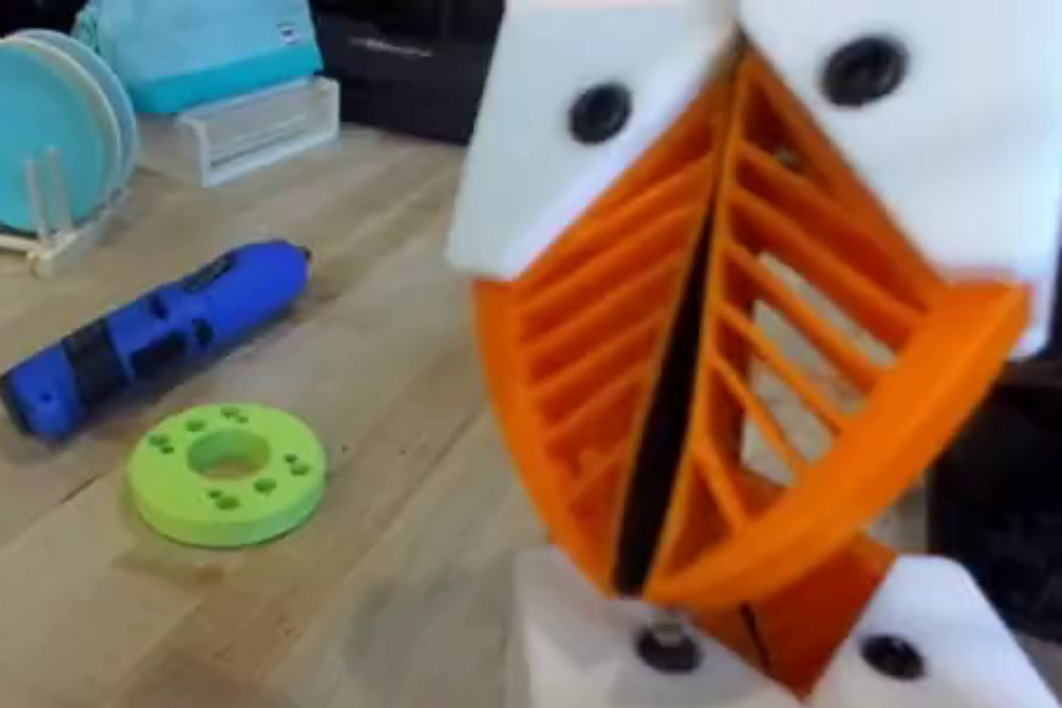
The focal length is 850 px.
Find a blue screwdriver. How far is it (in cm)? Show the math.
Location: (155, 341)
Opposite edges: (139, 297), (179, 371)
Size in the image = sqrt((179 - 139)^2 + (371 - 297)^2) = 84 px
Real size: about 4.5 cm
Depth = focal length * real size / size in the image = 850 * 4.5 / 84 = 45.5 cm
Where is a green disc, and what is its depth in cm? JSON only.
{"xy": [230, 472], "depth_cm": 41.3}
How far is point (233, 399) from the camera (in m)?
0.470
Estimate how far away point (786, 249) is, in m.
0.138
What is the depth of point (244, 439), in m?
0.418
